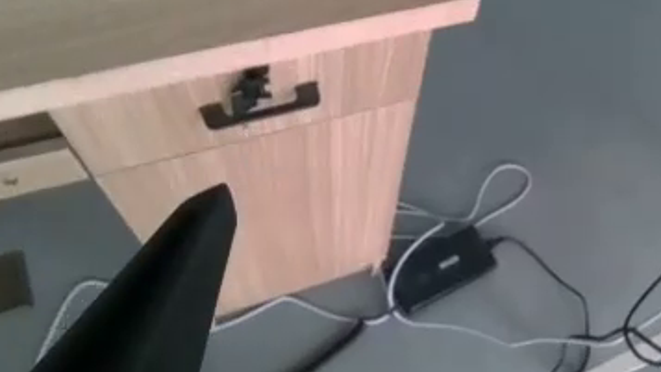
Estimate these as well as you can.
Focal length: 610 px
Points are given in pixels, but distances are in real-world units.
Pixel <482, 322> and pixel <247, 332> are 46 cm apart.
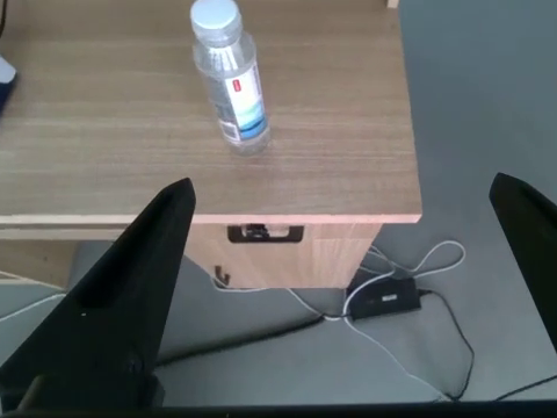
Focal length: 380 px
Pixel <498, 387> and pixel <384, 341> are 36 cm apart.
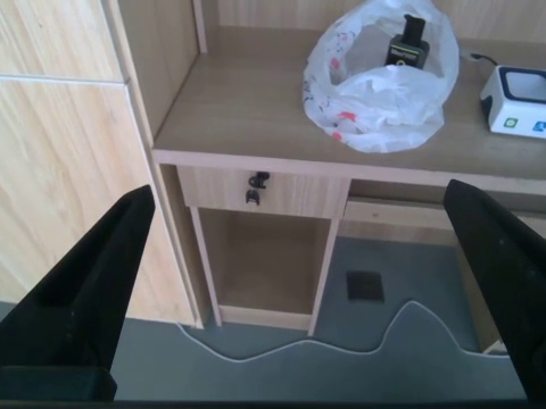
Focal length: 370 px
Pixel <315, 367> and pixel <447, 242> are 57 cm apart.
